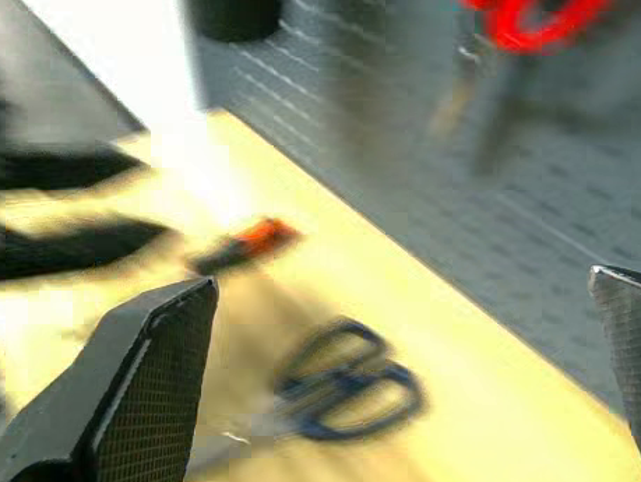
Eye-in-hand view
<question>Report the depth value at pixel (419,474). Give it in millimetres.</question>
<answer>312 mm</answer>
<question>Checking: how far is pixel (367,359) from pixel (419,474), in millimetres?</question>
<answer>86 mm</answer>
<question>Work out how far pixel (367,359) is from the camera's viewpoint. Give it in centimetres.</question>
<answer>37.4 cm</answer>
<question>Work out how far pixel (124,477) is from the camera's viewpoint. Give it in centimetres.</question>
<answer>6.6 cm</answer>
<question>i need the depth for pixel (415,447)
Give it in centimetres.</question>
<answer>32.4 cm</answer>
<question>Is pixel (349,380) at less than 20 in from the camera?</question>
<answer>yes</answer>
